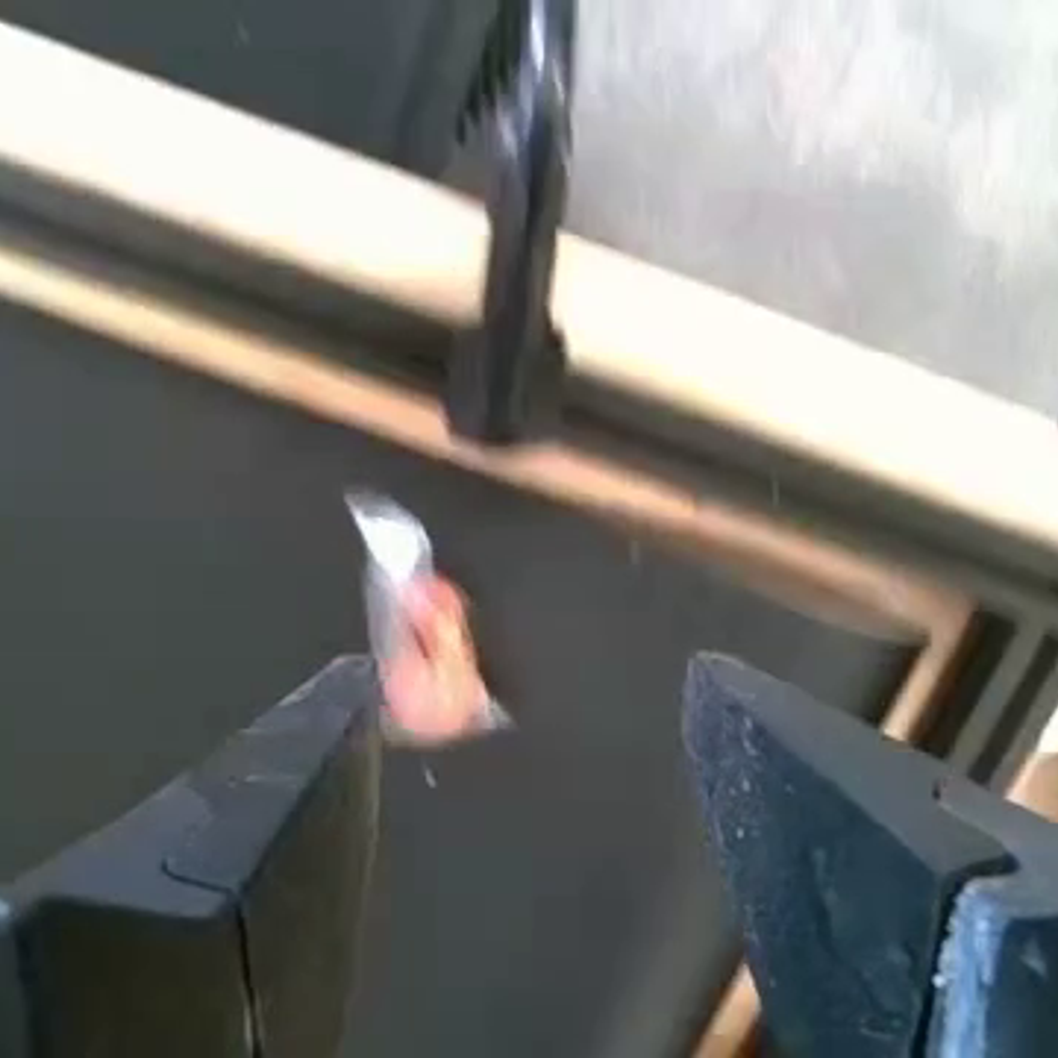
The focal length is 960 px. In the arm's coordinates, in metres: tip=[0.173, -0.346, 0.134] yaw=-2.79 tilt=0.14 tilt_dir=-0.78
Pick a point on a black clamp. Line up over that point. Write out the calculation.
Black clamp: at (512, 207)
Where the gripper would land: (530, 481)
Gap right in the image ≈ -0.006 m
Gap up in the image ≈ 0.062 m
Image right, in the arm's axes = (cos(yaw), sin(yaw)) = (cos(-2.79), sin(-2.79)) = (-0.939, -0.344)
Image up, in the arm's axes = (-sin(yaw), cos(yaw)) = (0.344, -0.939)
Move = gap right × image right + gap up × image up = -0.006 × (-0.939, -0.344) + 0.062 × (0.344, -0.939) = (0.027, -0.056) m
Target = tip + move = (0.173, -0.346) + (0.027, -0.056) = (0.200, -0.402) m
Distance to move = √(0.027² + (-0.056)²) = 0.062 m
Lined up already (within 0.02 m)? 0.062 ≥ 0.02, so no
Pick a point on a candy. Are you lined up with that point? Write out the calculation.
Candy: at (427, 642)
Where the gripper would land: (530, 481)
Gap right in the image ≈ -0.026 m
Gap up in the image ≈ -0.042 m
Image right, in the arm's axes = (cos(yaw), sin(yaw)) = (cos(-2.79), sin(-2.79)) = (-0.939, -0.344)
Image up, in the arm's axes = (-sin(yaw), cos(yaw)) = (0.344, -0.939)
Move = gap right × image right + gap up × image up = -0.026 × (-0.939, -0.344) + (-0.042) × (0.344, -0.939) = (0.010, 0.048) m
Target = tip + move = (0.173, -0.346) + (0.010, 0.048) = (0.183, -0.298) m
Distance to move = √(0.010² + 0.048²) = 0.049 m
Lined up (within 0.02 m)? 0.049 ≥ 0.02, so no
